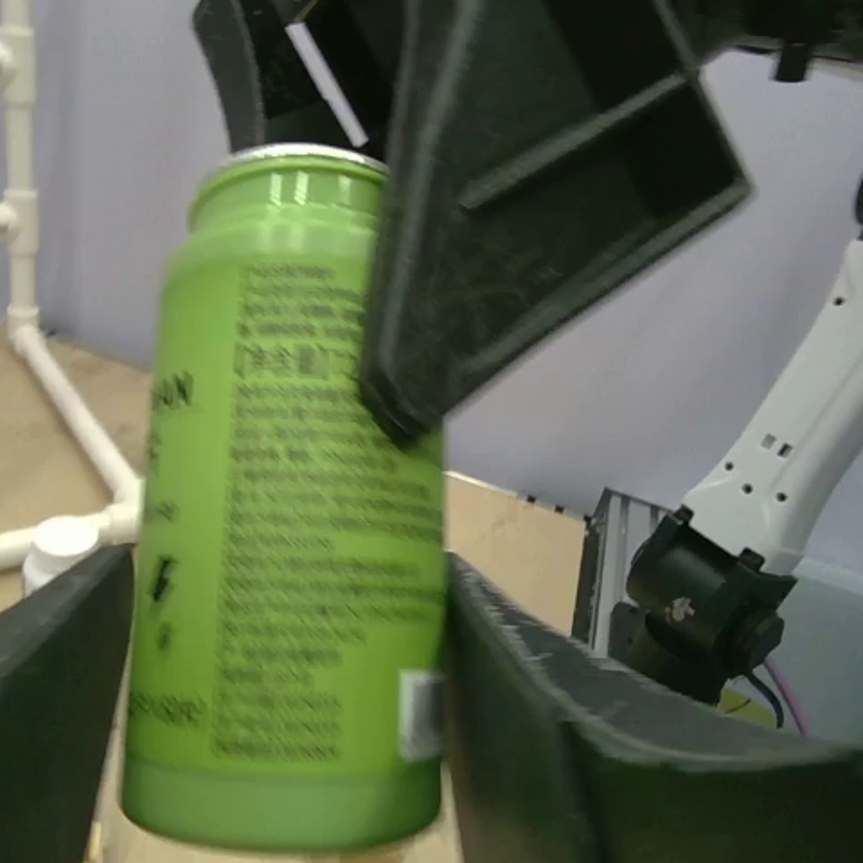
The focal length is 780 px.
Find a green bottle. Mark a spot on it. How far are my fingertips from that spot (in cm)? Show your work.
Where the fingertips would meet: pixel (279, 563), depth: about 14.8 cm
Green bottle: pixel (292, 540), depth: about 10.5 cm
Forward = object depth - fingertip depth = 10.5 - 14.8 = -4.3 cm
Right of the fingertips: about 0.4 cm
Down from the fingertips: about -1.0 cm
Distance = sqrt(forward^2 + right^2 + down^2) = sqrt((-4.3)^2 + 0.4^2 + (-1.0)^2) = 4.4 cm
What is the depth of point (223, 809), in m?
0.099
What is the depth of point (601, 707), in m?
0.077
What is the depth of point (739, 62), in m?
0.620
